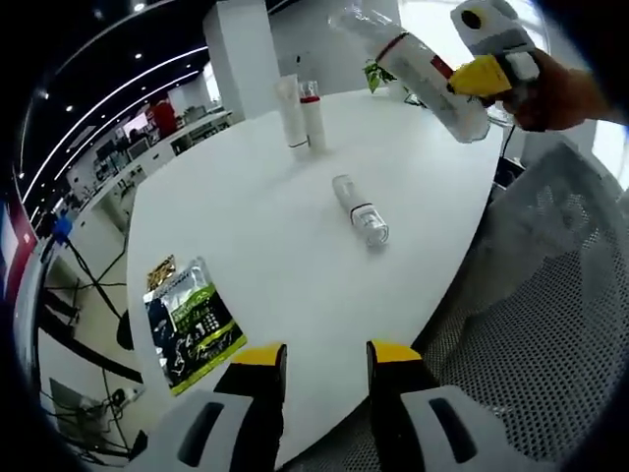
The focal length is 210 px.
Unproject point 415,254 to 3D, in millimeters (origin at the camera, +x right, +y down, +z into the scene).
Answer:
(100, 6, 213)

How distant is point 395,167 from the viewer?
0.341 m

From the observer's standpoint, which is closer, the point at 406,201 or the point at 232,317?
the point at 232,317

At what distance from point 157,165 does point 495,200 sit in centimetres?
257.3

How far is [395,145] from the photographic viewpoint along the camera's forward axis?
0.413 m

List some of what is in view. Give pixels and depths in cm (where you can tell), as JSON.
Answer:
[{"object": "bright window", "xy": [432, 20]}, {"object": "white square pillar", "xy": [241, 49]}, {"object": "ceiling", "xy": [88, 69]}, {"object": "desk", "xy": [295, 265], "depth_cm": 22.4}, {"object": "green potted plant", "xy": [378, 73], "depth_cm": 81.7}]

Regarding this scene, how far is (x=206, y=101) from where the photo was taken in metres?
4.003

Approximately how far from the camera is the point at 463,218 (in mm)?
237

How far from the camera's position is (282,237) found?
256mm

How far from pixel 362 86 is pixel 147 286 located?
3071mm

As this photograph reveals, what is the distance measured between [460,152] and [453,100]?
0.412m

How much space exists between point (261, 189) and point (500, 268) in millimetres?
376

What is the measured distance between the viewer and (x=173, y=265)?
25.3cm

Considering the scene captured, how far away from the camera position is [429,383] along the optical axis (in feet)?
0.203

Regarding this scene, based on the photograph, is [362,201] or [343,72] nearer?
[362,201]

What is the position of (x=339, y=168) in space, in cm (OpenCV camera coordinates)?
(2.8, -14.5, 35.8)

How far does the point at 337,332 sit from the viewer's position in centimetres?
17.0

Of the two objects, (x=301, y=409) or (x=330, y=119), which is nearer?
(x=301, y=409)
